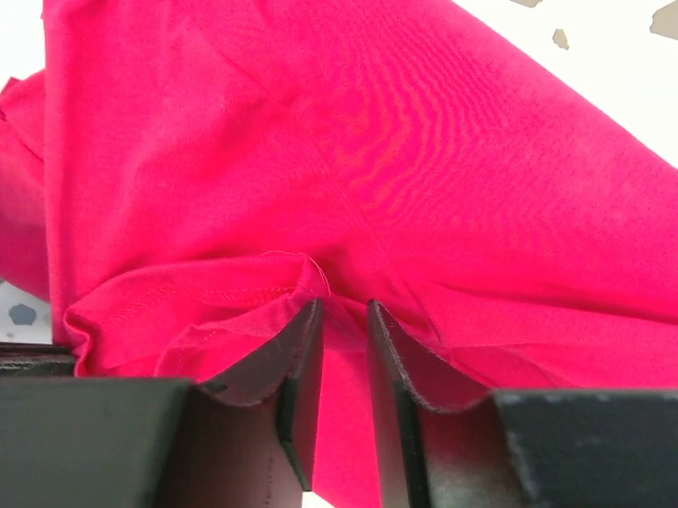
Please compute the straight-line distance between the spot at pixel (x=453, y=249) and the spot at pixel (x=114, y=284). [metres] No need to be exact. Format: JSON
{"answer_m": 0.14}

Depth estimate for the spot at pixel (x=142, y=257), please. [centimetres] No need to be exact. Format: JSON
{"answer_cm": 18}

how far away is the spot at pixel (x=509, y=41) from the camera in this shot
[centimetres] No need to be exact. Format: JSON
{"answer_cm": 15}

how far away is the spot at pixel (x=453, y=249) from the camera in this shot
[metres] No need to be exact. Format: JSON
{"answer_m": 0.16}

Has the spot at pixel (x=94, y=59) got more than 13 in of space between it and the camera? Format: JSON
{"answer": false}

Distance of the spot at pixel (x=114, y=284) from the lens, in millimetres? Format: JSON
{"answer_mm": 172}

